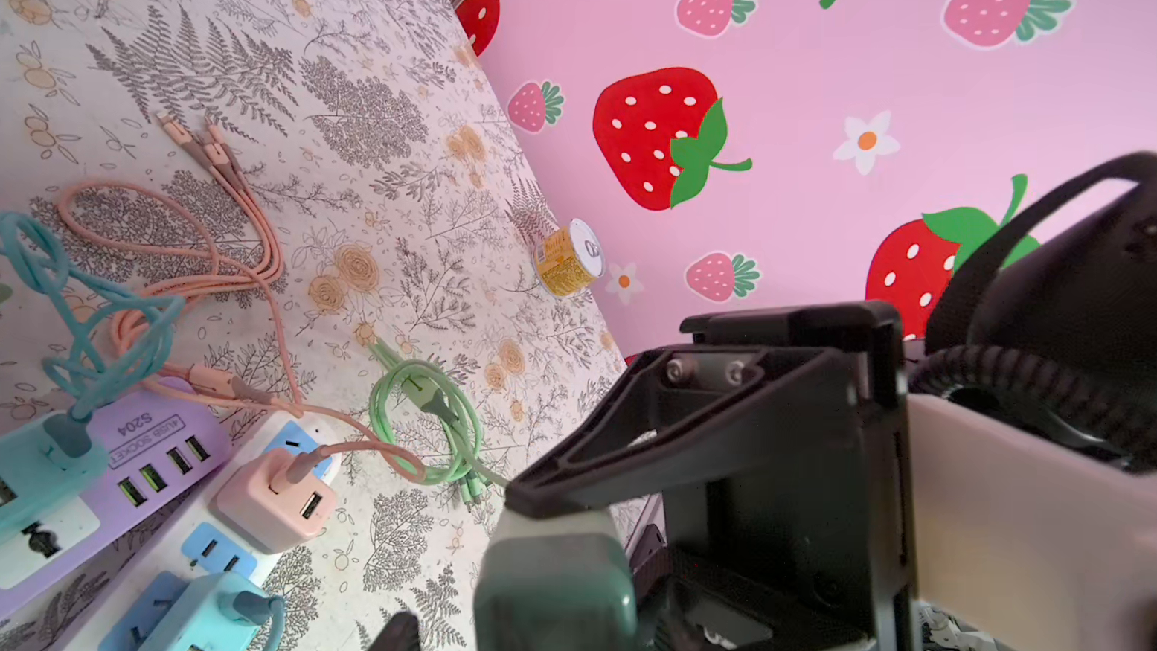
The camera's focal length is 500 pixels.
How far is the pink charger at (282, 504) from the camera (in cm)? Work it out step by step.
Actual size ≈ 4.1 cm
Edge pixels: (259, 458), (301, 542)
Size in the image = √((301 - 259)² + (542 - 458)²) = 94 px
Depth = focal length · actual size / size in the image = 500 · 4.1 / 94 = 21.8 cm
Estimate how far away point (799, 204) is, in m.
0.63
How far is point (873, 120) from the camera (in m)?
0.57
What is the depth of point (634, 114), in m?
0.70
